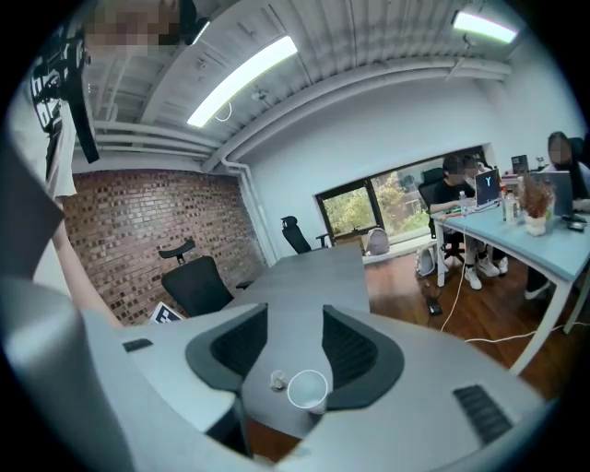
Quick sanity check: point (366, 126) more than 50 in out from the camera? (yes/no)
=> yes
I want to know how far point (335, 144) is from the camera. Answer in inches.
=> 74.3 in
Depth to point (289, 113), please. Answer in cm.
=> 149.9 cm
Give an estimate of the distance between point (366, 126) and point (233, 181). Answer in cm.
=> 255.1 cm
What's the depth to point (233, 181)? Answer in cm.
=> 255.0 cm
